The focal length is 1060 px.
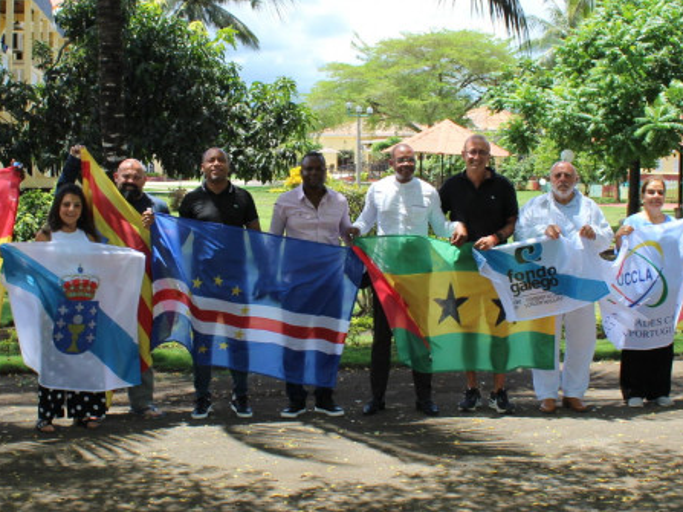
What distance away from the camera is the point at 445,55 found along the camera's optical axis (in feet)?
242

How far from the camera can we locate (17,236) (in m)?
15.7

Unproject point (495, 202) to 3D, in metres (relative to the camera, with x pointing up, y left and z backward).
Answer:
(0.44, -1.25, -8.67)

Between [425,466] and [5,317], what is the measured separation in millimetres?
8915

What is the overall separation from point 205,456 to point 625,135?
18549 mm

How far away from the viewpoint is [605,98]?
23.7 metres

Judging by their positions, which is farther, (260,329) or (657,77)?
(657,77)

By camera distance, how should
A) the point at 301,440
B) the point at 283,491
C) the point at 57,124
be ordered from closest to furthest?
1. the point at 283,491
2. the point at 301,440
3. the point at 57,124

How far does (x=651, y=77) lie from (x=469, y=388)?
17.1 m

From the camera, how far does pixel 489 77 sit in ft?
237

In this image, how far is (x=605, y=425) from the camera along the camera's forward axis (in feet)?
26.1

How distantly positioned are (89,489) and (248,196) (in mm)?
3034

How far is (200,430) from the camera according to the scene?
7.72 metres

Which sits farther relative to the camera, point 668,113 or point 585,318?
point 668,113

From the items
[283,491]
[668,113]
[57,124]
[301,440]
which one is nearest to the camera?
[283,491]

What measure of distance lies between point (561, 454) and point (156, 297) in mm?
3264

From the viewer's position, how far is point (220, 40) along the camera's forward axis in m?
18.0

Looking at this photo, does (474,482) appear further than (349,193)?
No

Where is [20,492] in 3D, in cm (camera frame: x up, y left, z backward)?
(-137, 186, -611)

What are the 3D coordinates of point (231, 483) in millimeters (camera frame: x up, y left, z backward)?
(-1366, 662, -6373)

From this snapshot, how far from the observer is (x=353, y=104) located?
75.1m

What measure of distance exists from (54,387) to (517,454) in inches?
130

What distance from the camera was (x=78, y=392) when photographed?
7.79 metres
